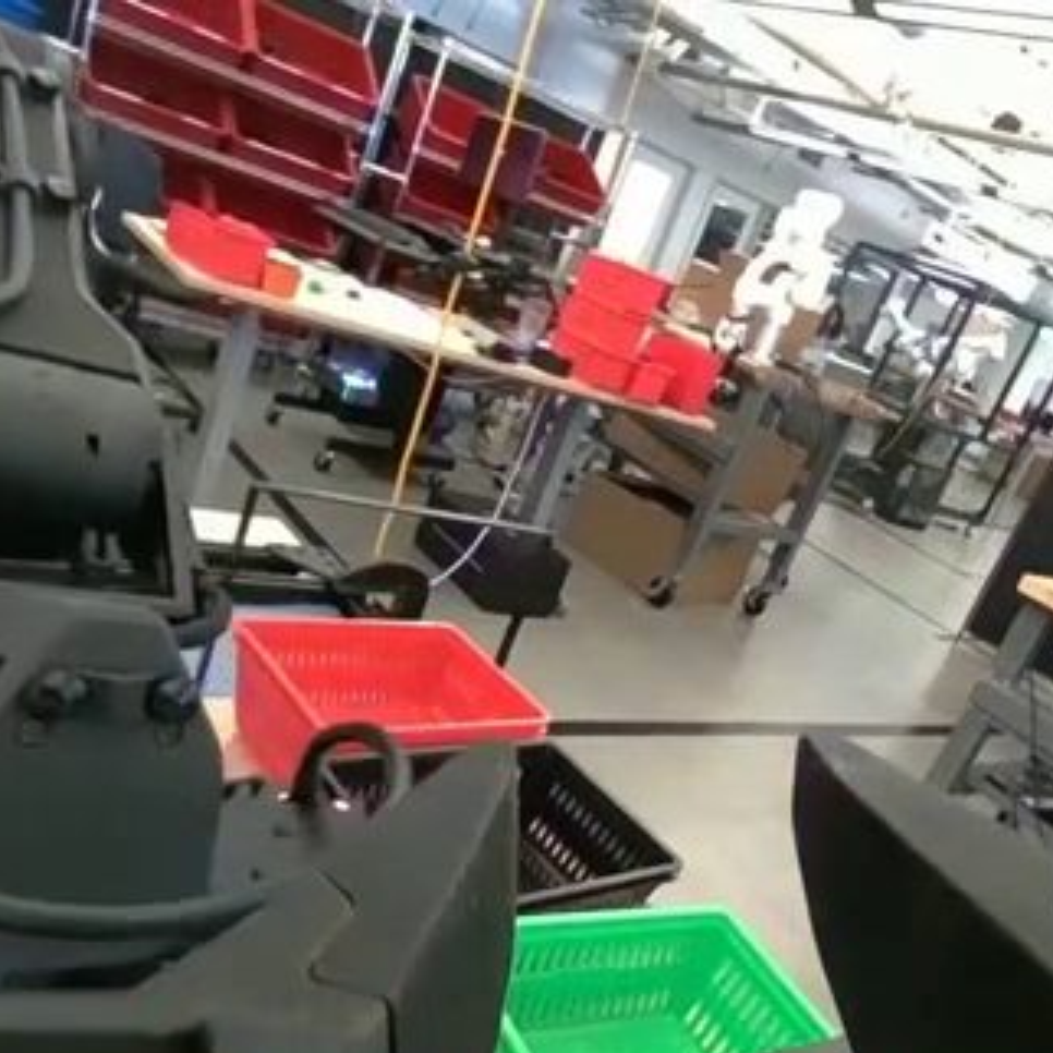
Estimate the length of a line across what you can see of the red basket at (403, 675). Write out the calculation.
Actual size ≈ 15.9 cm
Opposite edges: (237, 699), (534, 699)
Size in pixels = 534 - 237 = 297 px
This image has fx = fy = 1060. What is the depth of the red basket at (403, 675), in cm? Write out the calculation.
Depth = focal length × actual size / size in pixels = 1060 × 15.9 / 297 = 56.7 cm
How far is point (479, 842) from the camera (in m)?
0.079
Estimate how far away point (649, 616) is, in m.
3.628
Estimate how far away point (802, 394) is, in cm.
366.9
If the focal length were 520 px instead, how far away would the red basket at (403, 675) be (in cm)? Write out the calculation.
Depth = focal length × actual size / size in pixels = 520 × 15.9 / 297 = 27.8 cm
